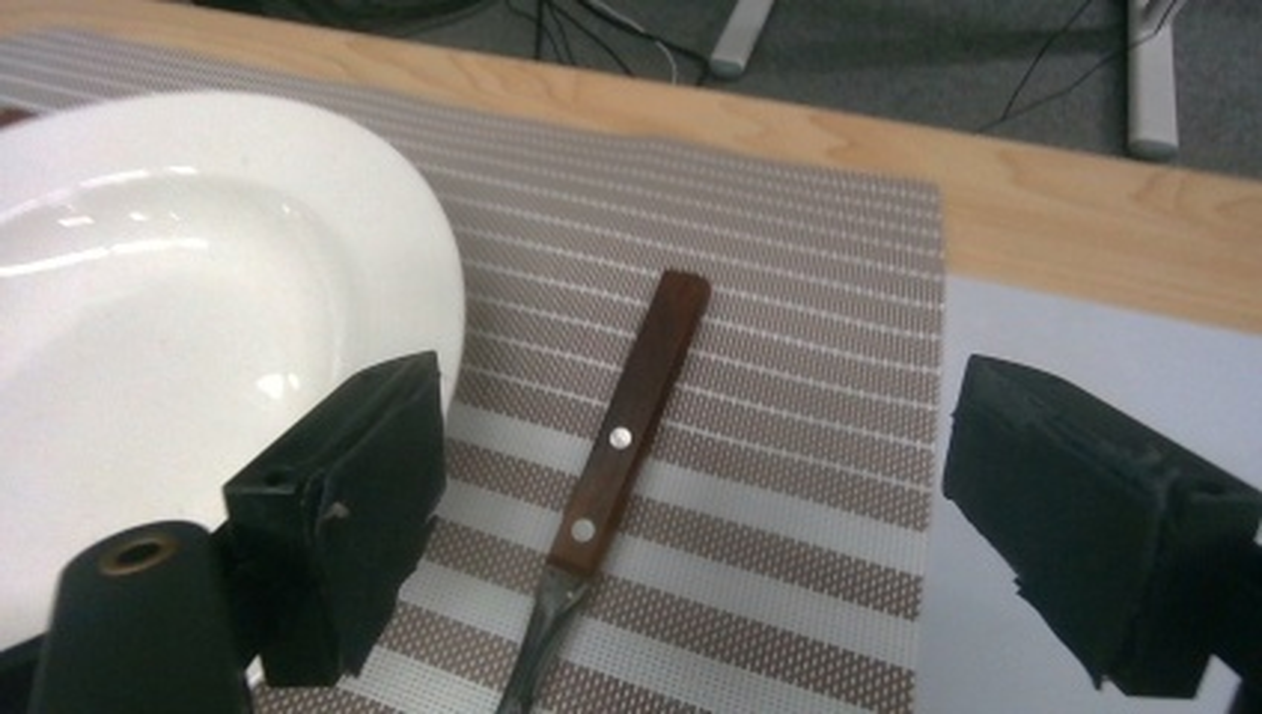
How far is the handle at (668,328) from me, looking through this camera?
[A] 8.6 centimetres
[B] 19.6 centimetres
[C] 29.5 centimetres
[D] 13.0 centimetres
B

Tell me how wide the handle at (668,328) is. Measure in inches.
0.5 inches

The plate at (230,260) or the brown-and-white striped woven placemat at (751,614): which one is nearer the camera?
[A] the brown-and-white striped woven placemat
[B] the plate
A

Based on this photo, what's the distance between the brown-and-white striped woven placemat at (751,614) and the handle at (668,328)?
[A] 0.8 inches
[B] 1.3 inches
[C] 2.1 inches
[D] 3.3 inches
D

